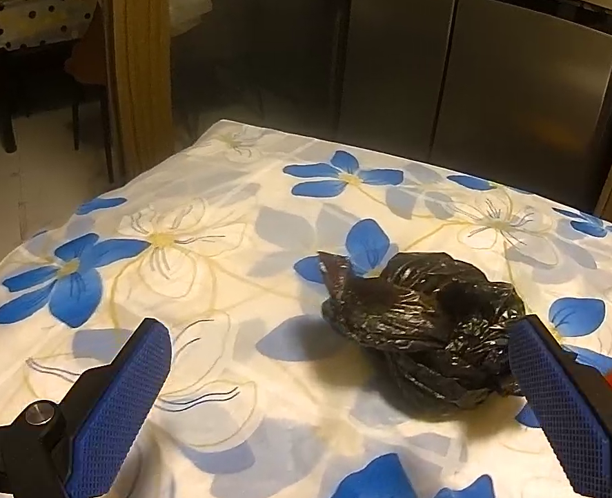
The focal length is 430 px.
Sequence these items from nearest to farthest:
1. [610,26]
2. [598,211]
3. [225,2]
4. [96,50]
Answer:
1. [610,26]
2. [598,211]
3. [225,2]
4. [96,50]

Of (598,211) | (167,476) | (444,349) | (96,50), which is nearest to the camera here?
(167,476)

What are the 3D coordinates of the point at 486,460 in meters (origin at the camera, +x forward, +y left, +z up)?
(0.157, -0.076, -0.094)

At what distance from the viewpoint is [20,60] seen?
5.030 ft

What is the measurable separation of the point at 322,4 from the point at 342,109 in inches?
12.41

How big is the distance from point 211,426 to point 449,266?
13.5 centimetres

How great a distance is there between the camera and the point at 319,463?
15.6 cm

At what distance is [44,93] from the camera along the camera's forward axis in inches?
73.90

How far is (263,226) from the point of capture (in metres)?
0.283

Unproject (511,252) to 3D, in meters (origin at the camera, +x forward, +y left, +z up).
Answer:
(0.282, -0.147, -0.005)

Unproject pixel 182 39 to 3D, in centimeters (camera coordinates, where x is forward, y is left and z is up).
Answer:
(90.1, 30.4, 49.0)

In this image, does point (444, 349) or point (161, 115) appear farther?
point (161, 115)

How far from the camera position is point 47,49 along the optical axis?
159.3 centimetres

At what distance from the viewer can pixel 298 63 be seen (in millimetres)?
1149

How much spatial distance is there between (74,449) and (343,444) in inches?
4.80

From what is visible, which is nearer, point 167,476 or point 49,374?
point 167,476

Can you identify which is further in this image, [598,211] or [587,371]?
[598,211]

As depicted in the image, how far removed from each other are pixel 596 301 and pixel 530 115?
1.974 ft

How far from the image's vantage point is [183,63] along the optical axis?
94.2 centimetres

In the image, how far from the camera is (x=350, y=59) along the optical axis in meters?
1.059

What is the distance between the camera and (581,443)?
0.066 metres

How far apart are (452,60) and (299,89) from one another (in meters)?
0.526

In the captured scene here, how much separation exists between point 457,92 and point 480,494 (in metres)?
0.848
